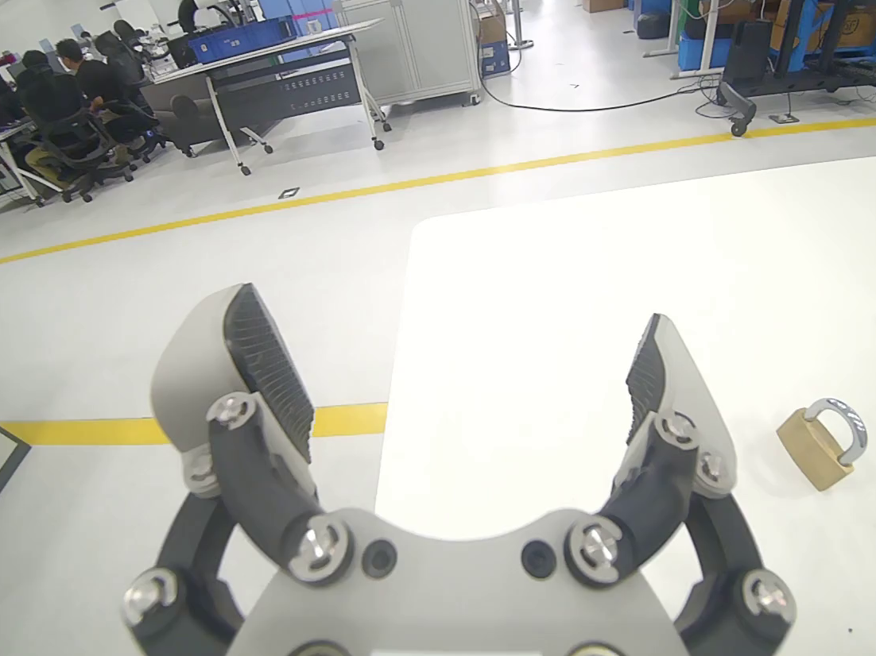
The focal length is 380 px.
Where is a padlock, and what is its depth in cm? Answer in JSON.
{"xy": [804, 435], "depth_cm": 23.5}
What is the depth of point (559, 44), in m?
3.945
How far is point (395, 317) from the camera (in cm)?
145.8
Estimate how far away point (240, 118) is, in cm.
280.0
